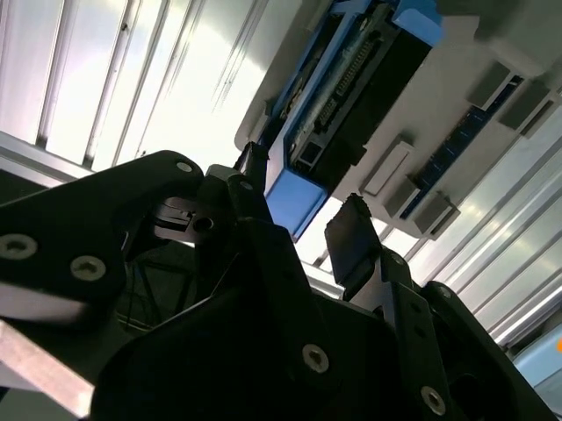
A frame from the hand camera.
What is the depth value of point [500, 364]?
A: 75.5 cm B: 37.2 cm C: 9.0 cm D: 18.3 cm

C

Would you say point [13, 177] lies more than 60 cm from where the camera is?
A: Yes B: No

B

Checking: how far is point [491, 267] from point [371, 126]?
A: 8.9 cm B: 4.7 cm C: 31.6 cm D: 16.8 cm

C

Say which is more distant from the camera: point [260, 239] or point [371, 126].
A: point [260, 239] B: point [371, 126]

B

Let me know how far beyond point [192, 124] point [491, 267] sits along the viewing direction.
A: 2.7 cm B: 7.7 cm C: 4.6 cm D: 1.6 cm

B

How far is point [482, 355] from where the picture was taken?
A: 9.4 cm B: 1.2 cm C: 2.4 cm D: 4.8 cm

A

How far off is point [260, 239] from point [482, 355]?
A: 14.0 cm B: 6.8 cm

B

